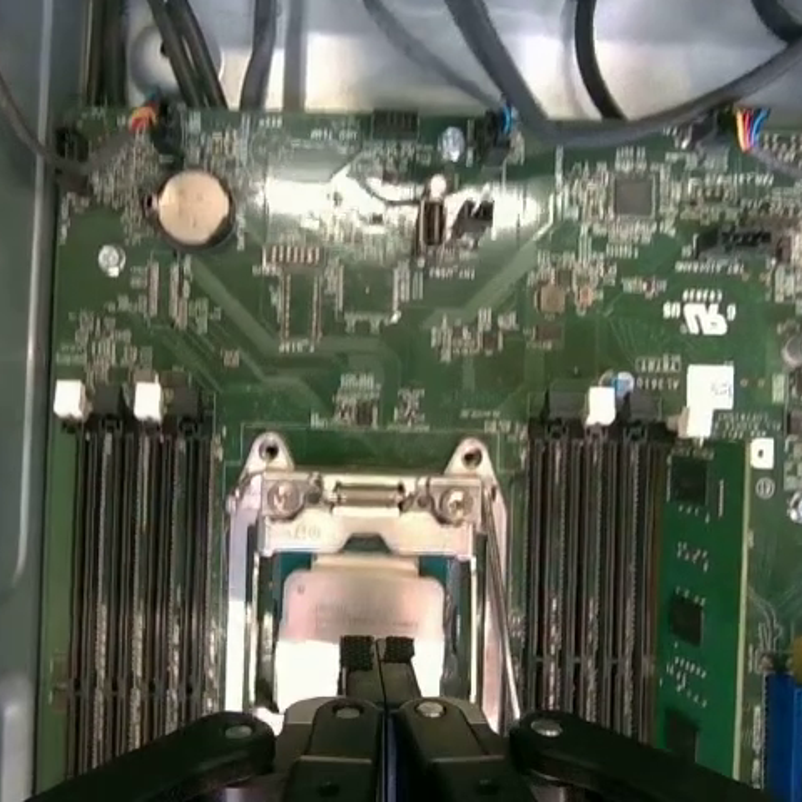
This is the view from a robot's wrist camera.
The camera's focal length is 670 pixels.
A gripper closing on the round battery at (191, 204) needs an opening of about 2.1 cm.
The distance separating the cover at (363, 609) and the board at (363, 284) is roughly 8.8 cm.
